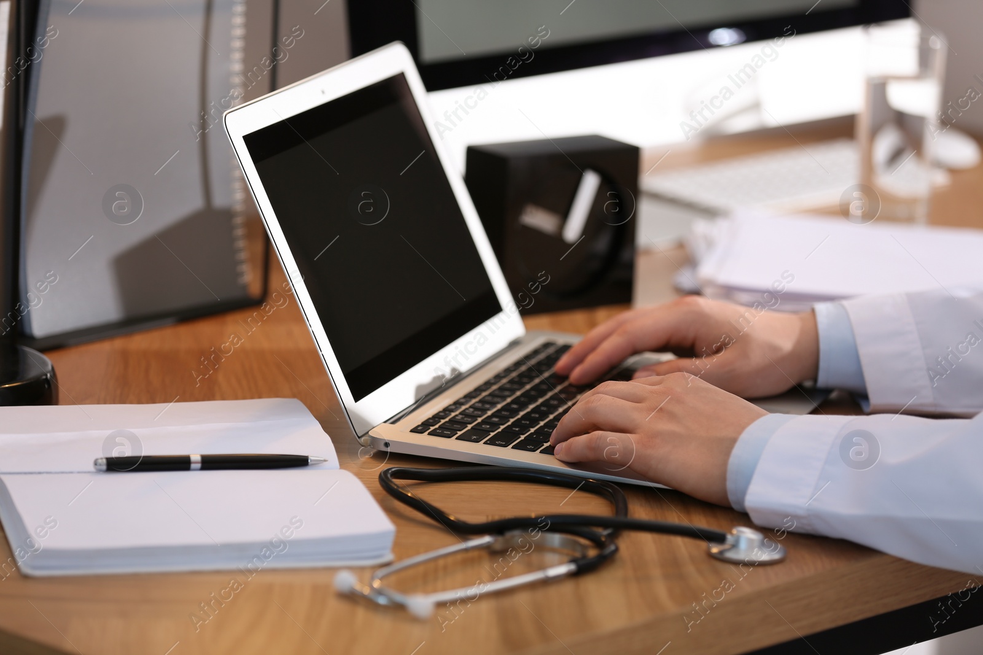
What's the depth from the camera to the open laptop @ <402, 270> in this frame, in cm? 96.0 cm or so.
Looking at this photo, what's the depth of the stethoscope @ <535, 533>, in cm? 77.1 cm or so.
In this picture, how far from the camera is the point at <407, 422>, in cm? It's about 89.2 cm away.
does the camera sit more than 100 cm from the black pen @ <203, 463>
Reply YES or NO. NO
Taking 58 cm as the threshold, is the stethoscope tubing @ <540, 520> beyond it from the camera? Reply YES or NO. YES
